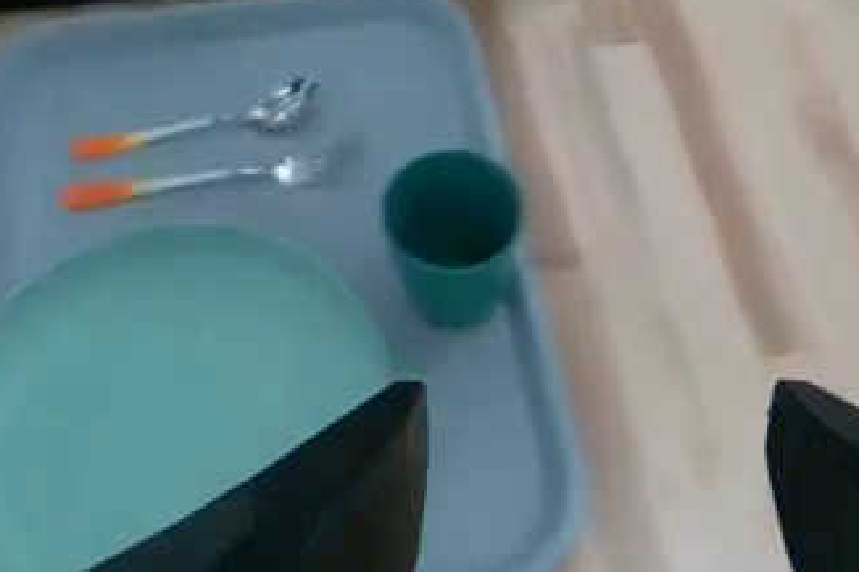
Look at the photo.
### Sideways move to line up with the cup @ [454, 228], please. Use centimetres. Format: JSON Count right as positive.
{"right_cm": -5.1}

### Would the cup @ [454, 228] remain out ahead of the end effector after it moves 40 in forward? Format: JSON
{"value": false}

